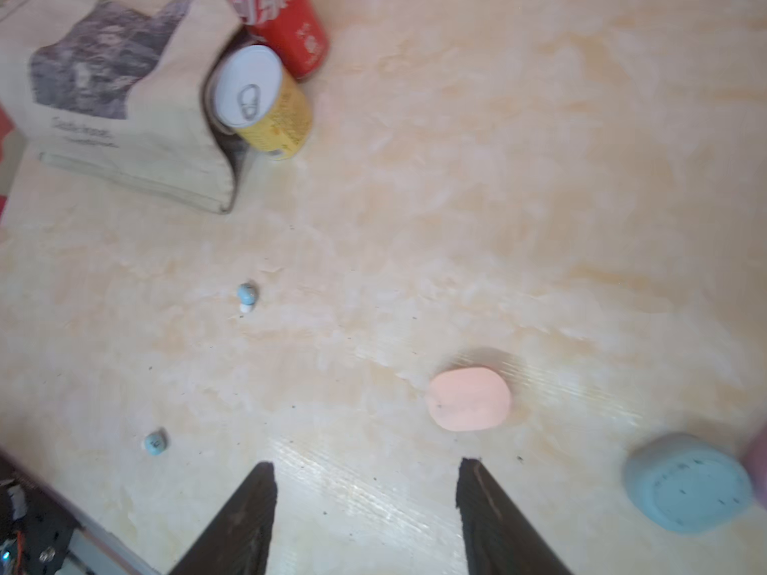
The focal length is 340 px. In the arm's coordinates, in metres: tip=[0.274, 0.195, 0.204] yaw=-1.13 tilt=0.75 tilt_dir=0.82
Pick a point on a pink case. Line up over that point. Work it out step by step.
Pink case: pixel (467, 399)
Spot straight below the gripper: (442, 411)
Gap right in the picture ≈ 0.020 m
Gap up in the picture ≈ 0.009 m
Picture right, in the arm's axes = (cos(yaw), sin(yaw)) = (cos(-1.13), sin(-1.13)) = (0.427, -0.904)
Picture up, in the arm's axes = (-sin(yaw), cos(yaw)) = (0.904, 0.427)
Move = gap right · picture right + gap up · picture up = 0.020 · (0.427, -0.904) + 0.009 · (0.904, 0.427) = (0.017, -0.014) m
Target = tip + move = (0.274, 0.195) + (0.017, -0.014) = (0.291, 0.181) m
Distance to move = √(0.017² + (-0.014)²) = 0.022 m
Lined up before the move (within 0.02 m)? 0.022 ≥ 0.02, so no
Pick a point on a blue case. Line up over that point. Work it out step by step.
Blue case: pixel (689, 482)
Spot straight below the gripper: (442, 411)
Gap right in the picture ≈ 0.146 m
Gap up in the picture ≈ -0.031 m
Picture right, in the arm's axes = (cos(yaw), sin(yaw)) = (cos(-1.13), sin(-1.13)) = (0.427, -0.904)
Picture up, in the arm's axes = (-sin(yaw), cos(yaw)) = (0.904, 0.427)
Move = gap right · picture right + gap up · picture up = 0.146 · (0.427, -0.904) + (-0.031) · (0.904, 0.427) = (0.034, -0.145) m
Target = tip + move = (0.274, 0.195) + (0.034, -0.145) = (0.308, 0.050) m
Distance to move = √(0.034² + (-0.145)²) = 0.149 m
Lined up before the move (within 0.02 m)? 0.149 ≥ 0.02, so no
